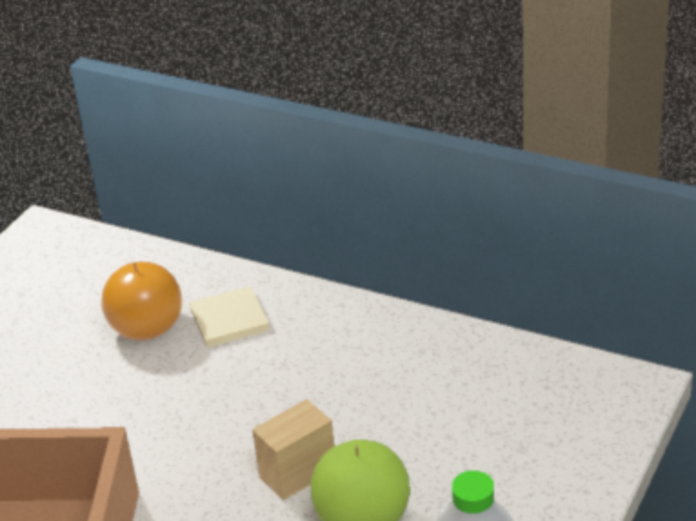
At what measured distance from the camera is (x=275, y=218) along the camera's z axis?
66.16 inches

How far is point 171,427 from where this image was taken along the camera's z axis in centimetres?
137.5

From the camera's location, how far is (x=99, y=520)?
3.902ft

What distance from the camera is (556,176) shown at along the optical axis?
1.474 m

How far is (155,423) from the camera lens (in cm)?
138.0

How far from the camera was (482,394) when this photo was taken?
1.379 metres

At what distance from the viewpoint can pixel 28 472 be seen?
1.293 m
